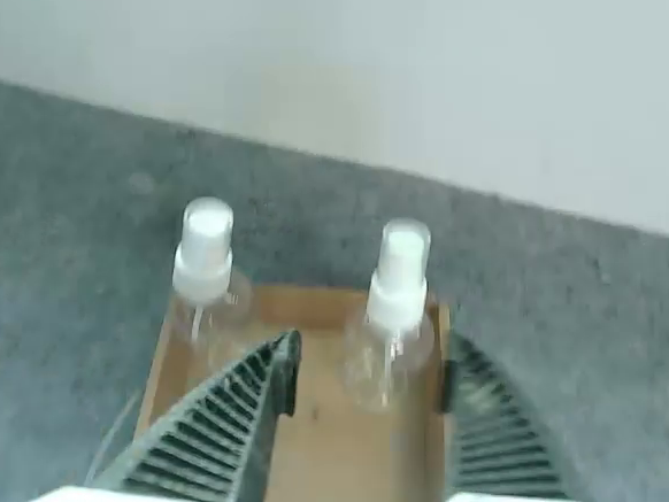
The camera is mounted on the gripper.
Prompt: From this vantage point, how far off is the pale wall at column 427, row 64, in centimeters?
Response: 29.4 centimeters

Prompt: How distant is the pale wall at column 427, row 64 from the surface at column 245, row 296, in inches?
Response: 6.6 inches

